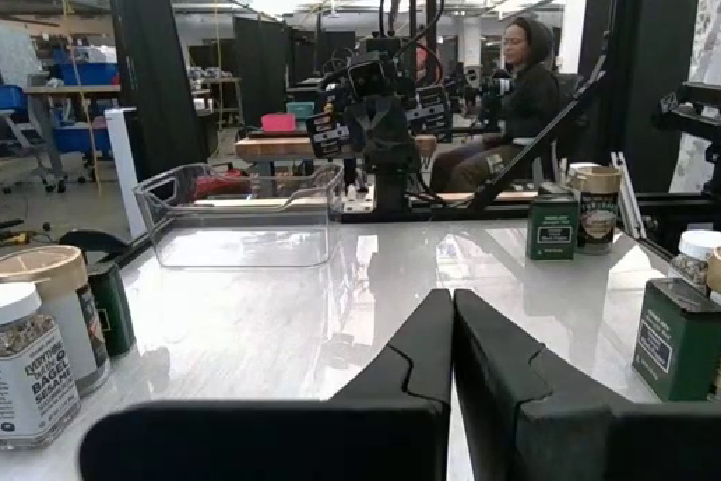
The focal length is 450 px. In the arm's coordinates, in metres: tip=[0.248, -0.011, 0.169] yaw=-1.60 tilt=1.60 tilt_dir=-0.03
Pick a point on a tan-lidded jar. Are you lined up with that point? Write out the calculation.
Tan-lidded jar: pixel (49, 266)
Going straight down, the gripper lands: below the picture
Error right in the picture ≈ -0.281 m
Error up in the picture ≈ 0.208 m
Picture right, in the arm's axes = (cos(yaw), sin(yaw)) = (cos(-1.60), sin(-1.60)) = (-0.029, -1.000)
Picture up, in the arm's axes = (-sin(yaw), cos(yaw)) = (1.000, -0.029)
Move = error right · picture right + error up · picture up = -0.281 · (-0.029, -1.000) + 0.208 · (1.000, -0.029) = (0.216, 0.275) m
Goal = tip + move = (0.248, -0.011) + (0.216, 0.275) = (0.464, 0.264) m
Length of the move = √(0.216² + 0.275²) = 0.350 m
Lined up (within 0.02 m)? 0.350 ≥ 0.02, so no
